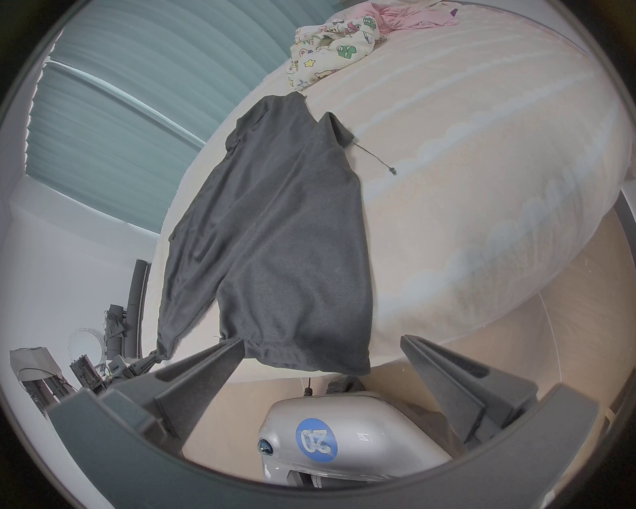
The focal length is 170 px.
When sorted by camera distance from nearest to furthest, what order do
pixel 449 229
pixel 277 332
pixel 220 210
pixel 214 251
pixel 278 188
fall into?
pixel 449 229 → pixel 277 332 → pixel 278 188 → pixel 214 251 → pixel 220 210

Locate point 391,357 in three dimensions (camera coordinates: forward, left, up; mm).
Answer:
(105, -52, -73)

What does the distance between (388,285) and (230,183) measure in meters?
0.320

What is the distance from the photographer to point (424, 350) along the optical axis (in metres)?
0.067

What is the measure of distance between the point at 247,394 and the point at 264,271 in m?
0.909

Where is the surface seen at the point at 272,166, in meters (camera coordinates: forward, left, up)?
(0.211, 0.061, 0.119)

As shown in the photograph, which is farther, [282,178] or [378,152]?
[282,178]

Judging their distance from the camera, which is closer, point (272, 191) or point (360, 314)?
point (360, 314)

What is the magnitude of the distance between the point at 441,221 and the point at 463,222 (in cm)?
1.4

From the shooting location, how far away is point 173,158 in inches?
49.79

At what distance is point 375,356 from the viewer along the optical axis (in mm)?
108

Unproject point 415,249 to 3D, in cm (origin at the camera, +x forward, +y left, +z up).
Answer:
(9.3, -5.8, 0.3)

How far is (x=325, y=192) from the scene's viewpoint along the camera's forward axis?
13.6cm

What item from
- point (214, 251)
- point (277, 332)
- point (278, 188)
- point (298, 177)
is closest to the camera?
point (277, 332)

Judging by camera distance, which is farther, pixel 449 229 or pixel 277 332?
pixel 277 332

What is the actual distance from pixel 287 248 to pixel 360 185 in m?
0.078

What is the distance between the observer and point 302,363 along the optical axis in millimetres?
110

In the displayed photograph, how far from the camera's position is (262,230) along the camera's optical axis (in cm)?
15.6

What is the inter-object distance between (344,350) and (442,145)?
160 mm

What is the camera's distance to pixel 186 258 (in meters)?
0.314

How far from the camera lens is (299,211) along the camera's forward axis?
0.474 feet

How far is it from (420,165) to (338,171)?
0.064 m

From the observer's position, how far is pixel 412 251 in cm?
9.4
